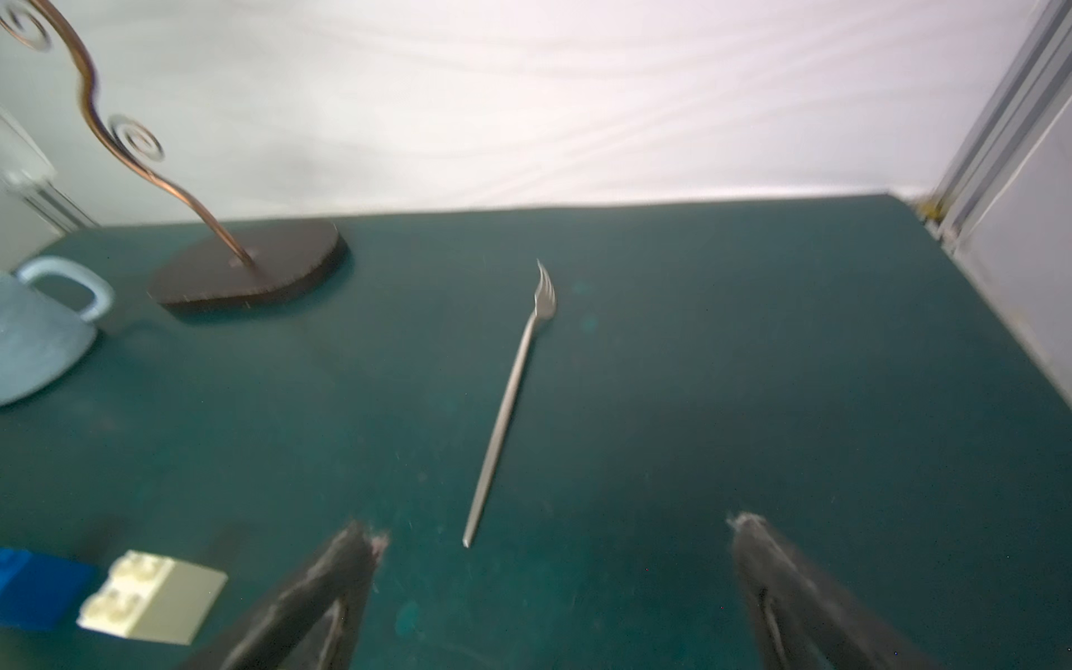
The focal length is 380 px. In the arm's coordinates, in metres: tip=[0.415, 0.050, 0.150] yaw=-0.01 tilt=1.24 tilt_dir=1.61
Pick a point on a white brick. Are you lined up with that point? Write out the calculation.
White brick: pixel (152, 598)
Spot straight below the gripper: (581, 640)
Error right in the image ≈ -0.232 m
Error up in the image ≈ 0.014 m
Image right, in the arm's axes = (cos(yaw), sin(yaw)) = (cos(-0.01), sin(-0.01)) = (1.000, -0.010)
Image up, in the arm's axes = (-sin(yaw), cos(yaw)) = (0.010, 1.000)
Move = error right × image right + error up × image up = -0.232 × (1.000, -0.010) + 0.014 × (0.010, 1.000) = (-0.232, 0.016) m
New position = tip + move = (0.415, 0.050) + (-0.232, 0.016) = (0.183, 0.066) m
Distance to move = √((-0.232)² + 0.016²) = 0.233 m
Lined up (within 0.02 m)? 0.233 ≥ 0.02, so no
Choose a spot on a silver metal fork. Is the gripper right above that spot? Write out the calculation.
Silver metal fork: pixel (511, 395)
Spot straight below the gripper: (581, 640)
Error right in the image ≈ -0.044 m
Error up in the image ≈ 0.142 m
Image right, in the arm's axes = (cos(yaw), sin(yaw)) = (cos(-0.01), sin(-0.01)) = (1.000, -0.010)
Image up, in the arm's axes = (-sin(yaw), cos(yaw)) = (0.010, 1.000)
Move = error right × image right + error up × image up = -0.044 × (1.000, -0.010) + 0.142 × (0.010, 1.000) = (-0.043, 0.142) m
New position = tip + move = (0.415, 0.050) + (-0.043, 0.142) = (0.372, 0.192) m
Distance to move = √((-0.043)² + 0.142²) = 0.148 m
Lined up (within 0.02 m)? 0.148 ≥ 0.02, so no
